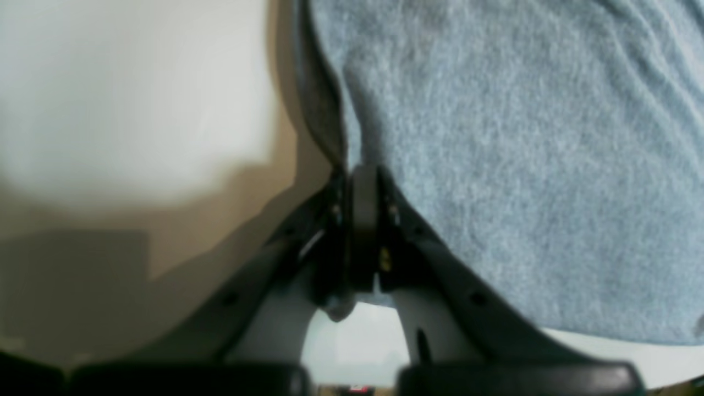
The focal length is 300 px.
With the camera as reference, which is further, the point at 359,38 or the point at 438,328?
the point at 359,38

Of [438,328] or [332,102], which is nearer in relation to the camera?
[438,328]

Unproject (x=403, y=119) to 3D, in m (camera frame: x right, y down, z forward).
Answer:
(0.018, -0.032, 0.119)

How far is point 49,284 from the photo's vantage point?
0.315 feet

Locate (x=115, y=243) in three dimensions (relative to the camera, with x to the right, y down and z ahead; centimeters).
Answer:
(-8.2, 1.4, 10.0)

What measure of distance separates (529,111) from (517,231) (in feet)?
0.186

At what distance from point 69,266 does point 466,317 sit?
0.404ft

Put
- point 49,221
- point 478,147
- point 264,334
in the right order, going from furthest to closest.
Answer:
1. point 478,147
2. point 49,221
3. point 264,334

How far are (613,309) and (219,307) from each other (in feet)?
0.672

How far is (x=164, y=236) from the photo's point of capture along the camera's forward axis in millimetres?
103

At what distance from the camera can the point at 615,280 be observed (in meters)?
0.166

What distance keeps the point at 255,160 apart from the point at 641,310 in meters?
0.231

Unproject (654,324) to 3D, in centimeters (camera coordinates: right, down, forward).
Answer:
(18.2, 7.6, 17.9)

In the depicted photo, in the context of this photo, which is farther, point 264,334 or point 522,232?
point 522,232

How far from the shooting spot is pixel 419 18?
12.0cm

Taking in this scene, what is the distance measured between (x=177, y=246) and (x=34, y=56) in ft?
0.237

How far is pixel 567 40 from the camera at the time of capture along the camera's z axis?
147mm

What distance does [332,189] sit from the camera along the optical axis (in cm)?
9.8

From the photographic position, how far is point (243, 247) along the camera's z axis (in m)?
0.109

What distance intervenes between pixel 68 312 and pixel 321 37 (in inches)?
5.03

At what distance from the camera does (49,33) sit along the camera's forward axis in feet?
0.296

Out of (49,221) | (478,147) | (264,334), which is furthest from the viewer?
(478,147)

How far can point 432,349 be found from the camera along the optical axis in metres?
0.074
